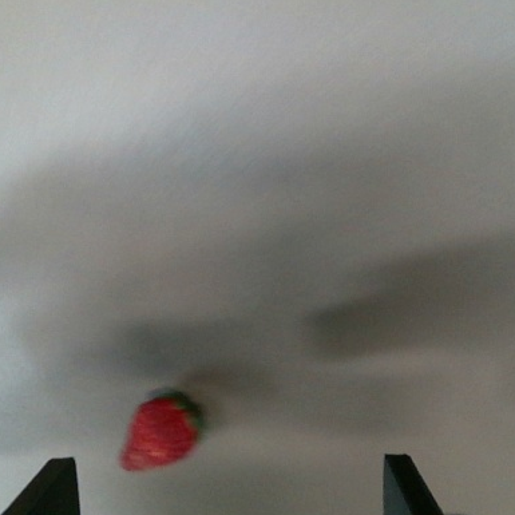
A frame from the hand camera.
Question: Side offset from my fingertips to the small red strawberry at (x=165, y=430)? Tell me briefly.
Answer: Something like 1.3 inches to the left.

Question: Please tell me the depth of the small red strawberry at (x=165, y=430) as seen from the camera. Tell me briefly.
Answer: Somewhere near 9.1 inches.

